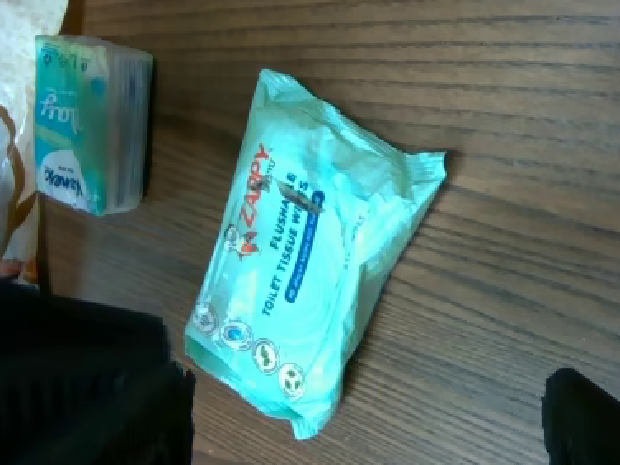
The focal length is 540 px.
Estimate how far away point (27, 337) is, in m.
0.136
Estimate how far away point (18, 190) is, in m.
0.281
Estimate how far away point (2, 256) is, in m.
0.286
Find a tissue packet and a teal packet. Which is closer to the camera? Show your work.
Tissue packet: pixel (93, 73), depth: about 22.3 cm
Teal packet: pixel (330, 192), depth: about 18.0 cm
Comparison: 18.0 < 22.3
Answer: teal packet
